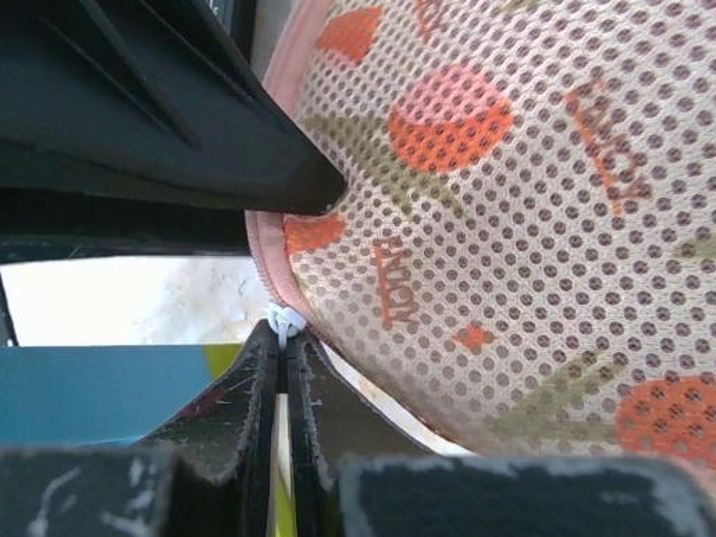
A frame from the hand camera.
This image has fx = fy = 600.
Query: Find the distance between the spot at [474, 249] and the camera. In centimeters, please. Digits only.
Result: 11.4
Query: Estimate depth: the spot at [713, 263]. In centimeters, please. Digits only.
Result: 9.7
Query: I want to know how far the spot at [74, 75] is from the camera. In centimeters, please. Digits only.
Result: 10.7
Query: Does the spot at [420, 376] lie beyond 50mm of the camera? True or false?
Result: true
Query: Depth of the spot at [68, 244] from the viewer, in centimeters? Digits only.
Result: 12.7
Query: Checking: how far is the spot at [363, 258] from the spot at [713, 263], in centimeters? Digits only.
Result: 5.9
